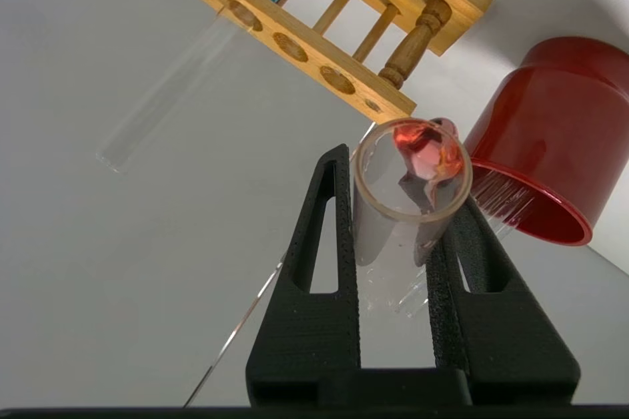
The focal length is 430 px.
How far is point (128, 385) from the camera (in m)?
0.387
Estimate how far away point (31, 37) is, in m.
0.391
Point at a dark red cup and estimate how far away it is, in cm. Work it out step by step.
Location: (555, 134)
Edge pixels: (489, 102), (624, 165)
Size in the image = √((624 − 489)² + (165 − 102)²) = 149 px
Real size ≈ 7.3 cm
Distance = focal length × real size / size in the image = 430 × 7.3 / 149 = 21.1 cm
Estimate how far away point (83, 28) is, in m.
0.399
